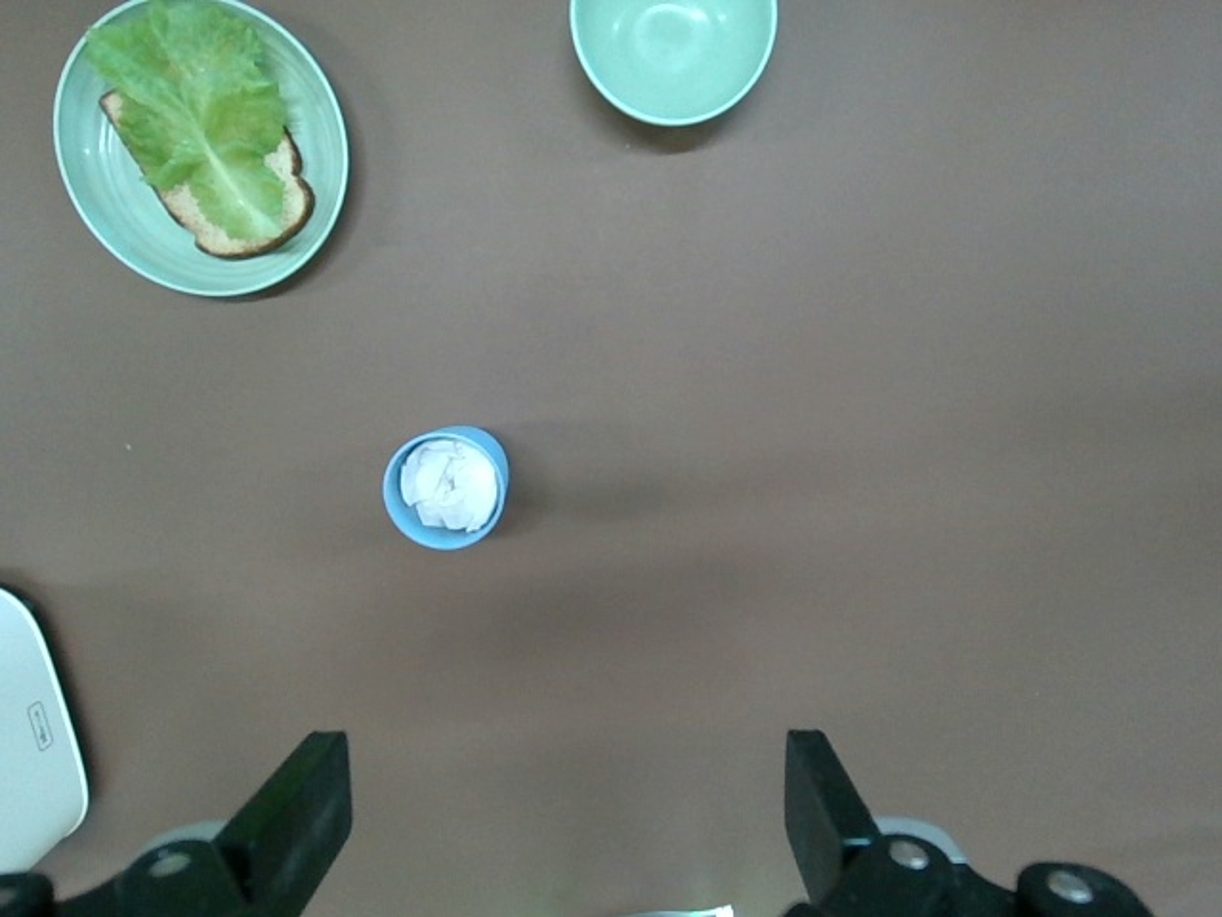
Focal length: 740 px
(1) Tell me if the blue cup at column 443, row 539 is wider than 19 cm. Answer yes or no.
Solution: no
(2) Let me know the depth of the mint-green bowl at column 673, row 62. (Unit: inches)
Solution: Its depth is about 20.4 in.
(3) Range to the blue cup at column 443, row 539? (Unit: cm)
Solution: Around 50.1 cm.
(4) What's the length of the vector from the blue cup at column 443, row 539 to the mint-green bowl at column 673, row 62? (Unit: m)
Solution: Just about 0.369 m.
